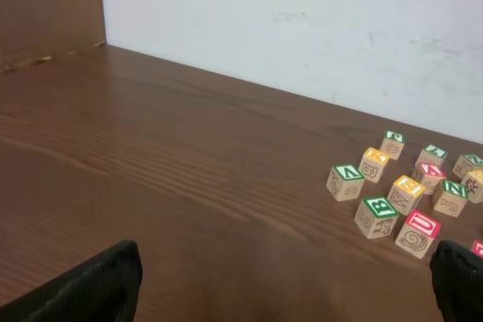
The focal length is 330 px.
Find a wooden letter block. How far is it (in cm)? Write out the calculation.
Pixel: (417, 234)
Edges: (408, 251), (427, 217)
Size in the image = sqrt((427 - 408)^2 + (251 - 217)^2) = 39 px
Actual size ≈ 4.0 cm
Distance from the camera = focal length * actual size / size in the image = 330 * 4.0 / 39 = 33.8 cm
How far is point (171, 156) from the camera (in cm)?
39.8
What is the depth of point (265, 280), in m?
0.276
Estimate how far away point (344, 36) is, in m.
0.562
